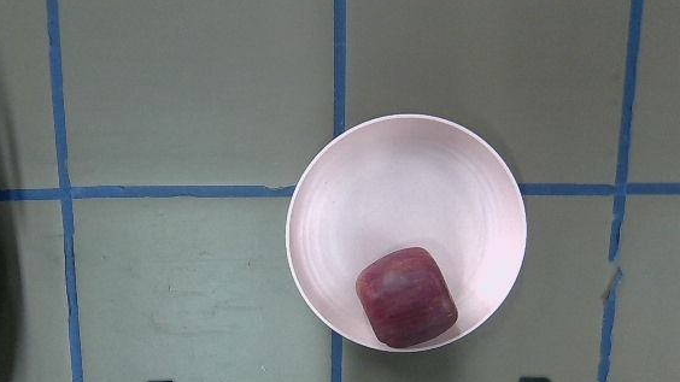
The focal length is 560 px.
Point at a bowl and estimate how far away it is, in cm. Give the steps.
Location: (403, 181)
Edges: (286, 233), (526, 233)
Span in pixels = 526 - 286 = 240 px
Real span ≈ 19.8 cm
Distance from the camera = focal length × real span / span in pixels = 560 × 19.8 / 240 = 46.2 cm
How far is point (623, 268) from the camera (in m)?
0.492
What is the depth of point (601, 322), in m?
0.501
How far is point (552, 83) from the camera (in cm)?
46.8
